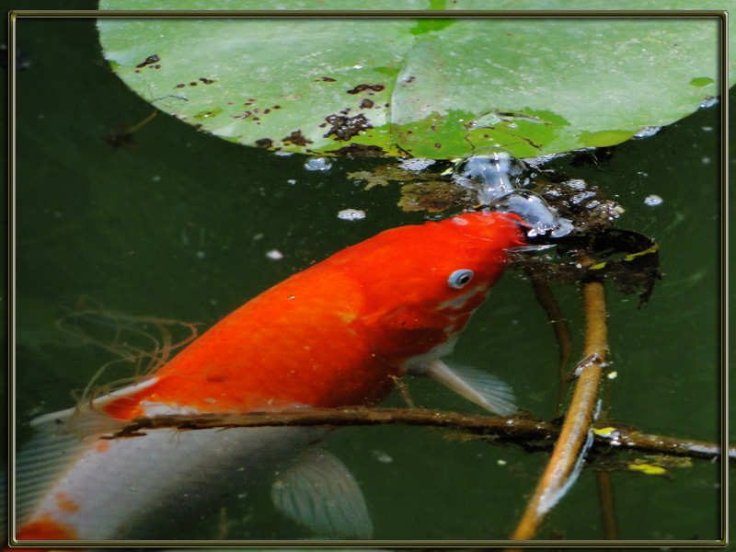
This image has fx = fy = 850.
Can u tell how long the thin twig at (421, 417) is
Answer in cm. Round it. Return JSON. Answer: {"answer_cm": 38}
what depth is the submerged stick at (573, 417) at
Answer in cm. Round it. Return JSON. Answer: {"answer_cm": 51}
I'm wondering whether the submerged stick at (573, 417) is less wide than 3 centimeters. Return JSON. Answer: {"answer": true}
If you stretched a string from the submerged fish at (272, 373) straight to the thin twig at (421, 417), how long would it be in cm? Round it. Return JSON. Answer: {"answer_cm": 10}
